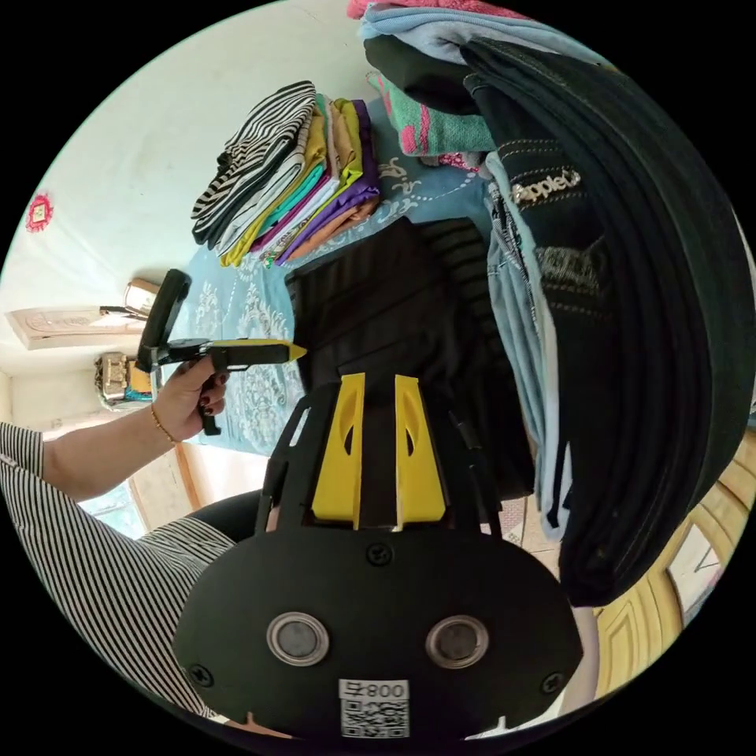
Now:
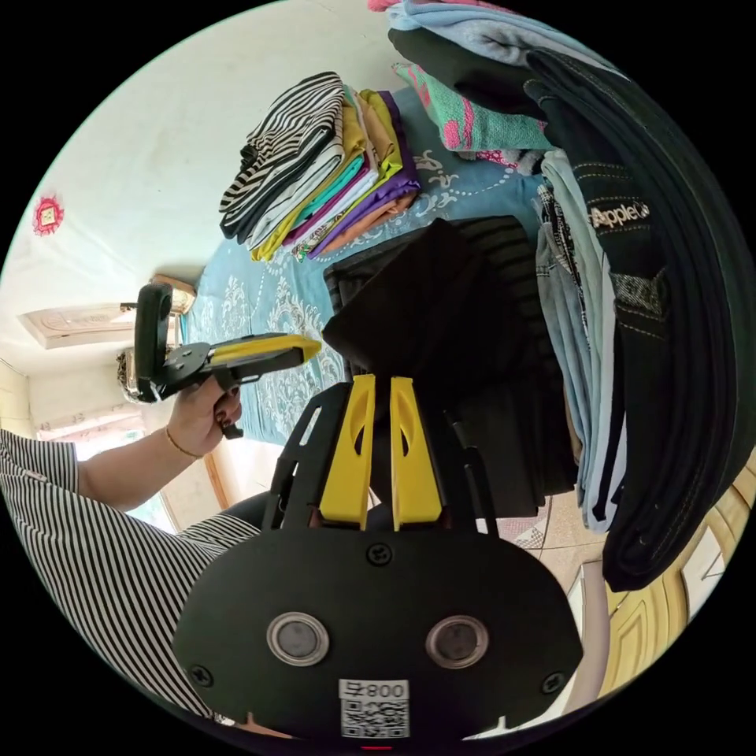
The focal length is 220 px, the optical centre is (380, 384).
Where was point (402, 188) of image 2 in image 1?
[362, 195]
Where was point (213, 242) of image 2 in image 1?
[187, 248]
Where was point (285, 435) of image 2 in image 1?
[252, 442]
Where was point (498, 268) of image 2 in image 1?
[450, 269]
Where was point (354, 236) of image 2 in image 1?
[319, 243]
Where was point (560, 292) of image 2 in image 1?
[510, 289]
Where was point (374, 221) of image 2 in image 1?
[337, 228]
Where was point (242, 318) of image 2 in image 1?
[214, 324]
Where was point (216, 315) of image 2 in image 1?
[191, 320]
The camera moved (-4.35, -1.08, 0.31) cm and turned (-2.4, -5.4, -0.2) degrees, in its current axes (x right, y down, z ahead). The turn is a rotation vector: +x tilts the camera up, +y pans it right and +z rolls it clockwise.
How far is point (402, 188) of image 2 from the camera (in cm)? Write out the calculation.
In image 1: (362, 195)
Lens distortion: too large to triangulate
Depth ≈ 30.9 cm
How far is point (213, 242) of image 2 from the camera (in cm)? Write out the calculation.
In image 1: (187, 248)
Lens distortion: too large to triangulate
Depth ≈ 94.1 cm
